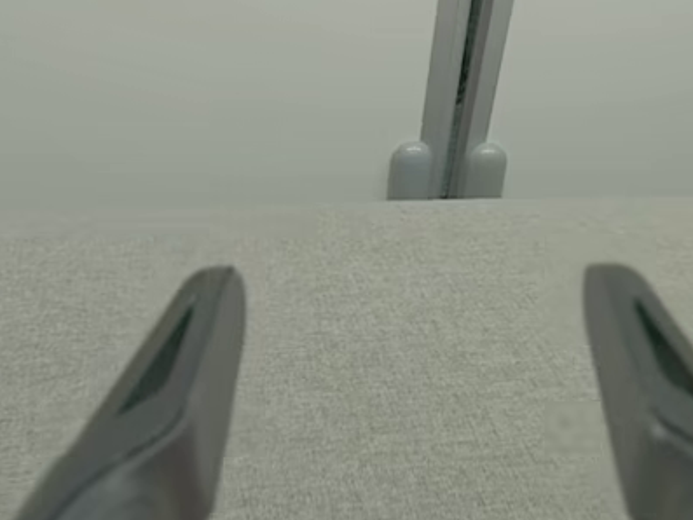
(1) Note to self: check how much farther point (419, 124) is from the camera than point (580, 372). Give it in m.
Solution: 0.451
(2) Depth estimate for point (311, 383), please. Give it in m.
Solution: 0.315
(3) State how much farther from the camera point (63, 23) is than point (327, 264). Give it in m.
Solution: 0.294
(4) What distance is point (53, 63) from the camera at in m?
Solution: 0.700
(5) depth of point (641, 395)
Give it in m.
Solution: 0.081
(6) Give me the direct distance from point (311, 383) to point (580, 372). Give it in m.
Solution: 0.104
